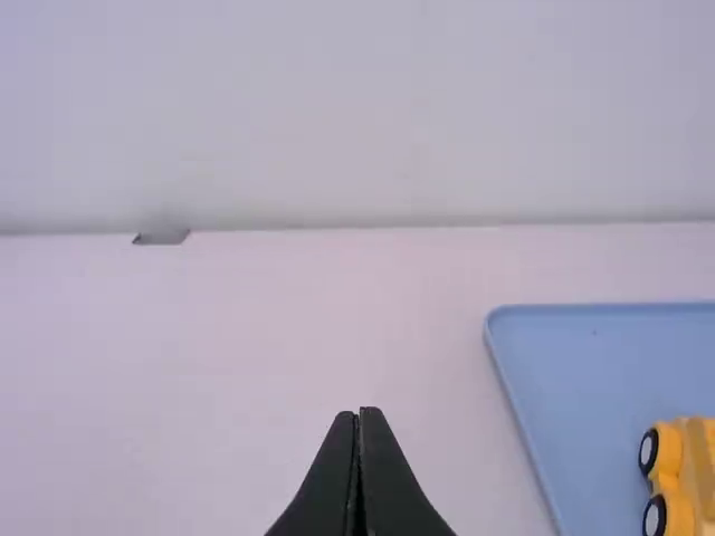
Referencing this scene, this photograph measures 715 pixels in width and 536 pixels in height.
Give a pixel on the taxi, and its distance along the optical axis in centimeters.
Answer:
(684, 475), 24.8 centimeters

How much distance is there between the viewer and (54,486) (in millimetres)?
278

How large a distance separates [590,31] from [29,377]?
0.638 meters

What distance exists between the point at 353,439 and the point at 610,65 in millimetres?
567

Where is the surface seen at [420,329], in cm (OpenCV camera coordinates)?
(5.6, 5.2, 40.0)

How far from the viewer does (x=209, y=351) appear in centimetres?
37.9

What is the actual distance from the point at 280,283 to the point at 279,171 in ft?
0.550

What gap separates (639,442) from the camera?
29.9 cm

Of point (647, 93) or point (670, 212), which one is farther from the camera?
point (670, 212)

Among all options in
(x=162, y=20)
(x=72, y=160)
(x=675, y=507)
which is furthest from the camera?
(x=72, y=160)

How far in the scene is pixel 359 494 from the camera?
0.246 feet

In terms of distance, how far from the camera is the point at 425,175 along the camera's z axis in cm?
55.9

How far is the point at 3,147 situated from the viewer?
1.750 feet

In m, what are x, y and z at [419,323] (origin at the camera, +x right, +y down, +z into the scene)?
(0.056, 0.046, 0.407)

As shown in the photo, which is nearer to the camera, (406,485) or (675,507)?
(406,485)

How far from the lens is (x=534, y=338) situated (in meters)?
0.385

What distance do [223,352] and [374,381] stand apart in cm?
13.3

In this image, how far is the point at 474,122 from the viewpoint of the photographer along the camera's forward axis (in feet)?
1.716
